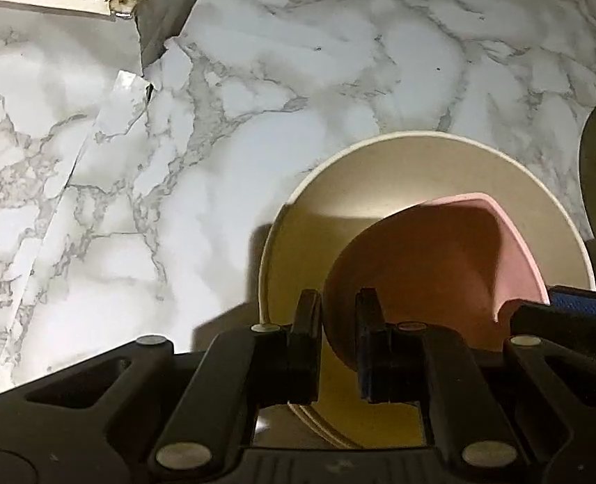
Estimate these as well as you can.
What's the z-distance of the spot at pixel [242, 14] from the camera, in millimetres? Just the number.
310
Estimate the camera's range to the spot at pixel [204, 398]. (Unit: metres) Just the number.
0.078
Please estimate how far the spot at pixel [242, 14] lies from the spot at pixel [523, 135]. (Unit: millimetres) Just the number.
195
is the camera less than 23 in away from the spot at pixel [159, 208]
Yes
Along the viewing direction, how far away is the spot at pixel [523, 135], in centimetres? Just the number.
29.9
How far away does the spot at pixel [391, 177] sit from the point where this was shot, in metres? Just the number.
0.178
